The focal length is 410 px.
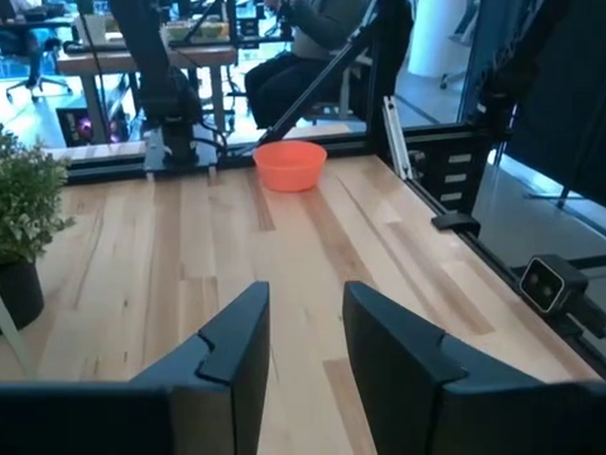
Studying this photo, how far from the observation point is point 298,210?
0.612 metres

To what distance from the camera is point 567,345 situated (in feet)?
1.313

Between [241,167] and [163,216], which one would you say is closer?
[163,216]

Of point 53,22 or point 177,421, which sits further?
point 53,22

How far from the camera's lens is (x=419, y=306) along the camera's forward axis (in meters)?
0.441

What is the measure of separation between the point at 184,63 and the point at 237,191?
1452mm

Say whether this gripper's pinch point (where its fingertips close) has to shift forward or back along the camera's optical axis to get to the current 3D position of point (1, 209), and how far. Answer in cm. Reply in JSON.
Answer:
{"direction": "forward", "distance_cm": 21.4}

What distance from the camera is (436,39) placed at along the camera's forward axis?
12.690ft

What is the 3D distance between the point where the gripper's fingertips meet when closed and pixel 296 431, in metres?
0.252

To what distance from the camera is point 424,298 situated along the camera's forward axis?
451 mm

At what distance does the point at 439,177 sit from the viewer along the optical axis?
2.776 ft

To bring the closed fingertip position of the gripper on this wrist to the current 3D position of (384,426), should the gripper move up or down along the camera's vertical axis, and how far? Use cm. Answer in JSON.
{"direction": "down", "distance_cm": 1.8}

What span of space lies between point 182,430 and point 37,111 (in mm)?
4348

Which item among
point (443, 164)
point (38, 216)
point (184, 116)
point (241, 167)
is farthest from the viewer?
point (443, 164)

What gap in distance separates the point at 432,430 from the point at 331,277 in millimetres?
419

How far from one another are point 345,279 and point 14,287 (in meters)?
0.343

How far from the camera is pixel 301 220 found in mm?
587

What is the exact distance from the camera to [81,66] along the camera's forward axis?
1.716m

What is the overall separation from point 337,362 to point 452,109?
11.651 feet

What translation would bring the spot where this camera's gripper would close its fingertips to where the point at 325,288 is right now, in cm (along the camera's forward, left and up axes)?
(35.4, -2.2, -4.9)

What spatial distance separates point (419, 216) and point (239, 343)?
557 mm

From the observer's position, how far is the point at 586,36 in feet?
7.071

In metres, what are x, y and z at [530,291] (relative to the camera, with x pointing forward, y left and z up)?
(0.438, -0.234, -0.066)

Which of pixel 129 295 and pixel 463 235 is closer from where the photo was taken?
pixel 129 295

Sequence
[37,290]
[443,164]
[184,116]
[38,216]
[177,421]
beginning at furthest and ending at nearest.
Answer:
[443,164]
[184,116]
[37,290]
[38,216]
[177,421]

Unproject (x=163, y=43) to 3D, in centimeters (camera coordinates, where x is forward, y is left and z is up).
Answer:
(56.6, 19.8, 26.1)

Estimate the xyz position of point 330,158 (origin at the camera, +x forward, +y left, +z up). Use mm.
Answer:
(775, -49, 129)
